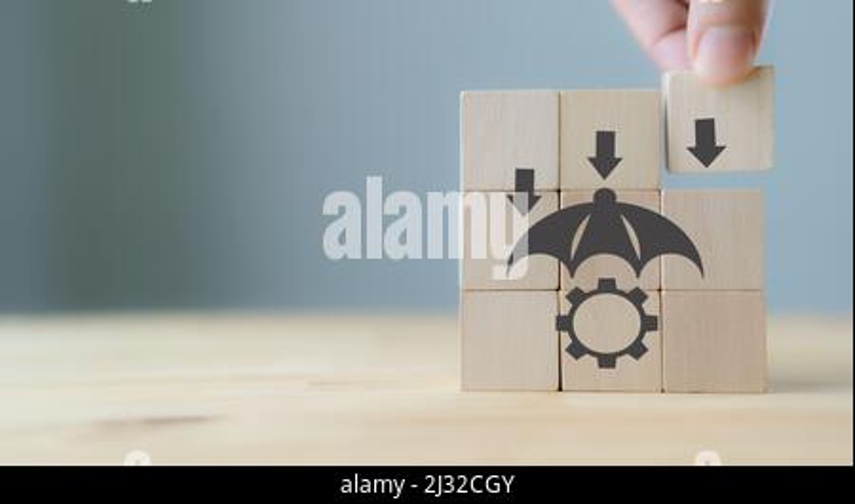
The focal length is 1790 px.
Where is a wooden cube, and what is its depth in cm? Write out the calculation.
Pixel: (719, 122)
Edge pixels: (667, 128), (772, 118)
Apparent span = sqrt((772 - 667)^2 + (128 - 118)^2) = 105 px
Real span: about 3.0 cm
Distance = focal length * real span / apparent span = 1790 * 3.0 / 105 = 51.1 cm
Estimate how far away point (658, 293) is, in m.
0.507
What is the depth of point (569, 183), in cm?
51.0
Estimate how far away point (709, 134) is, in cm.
51.2
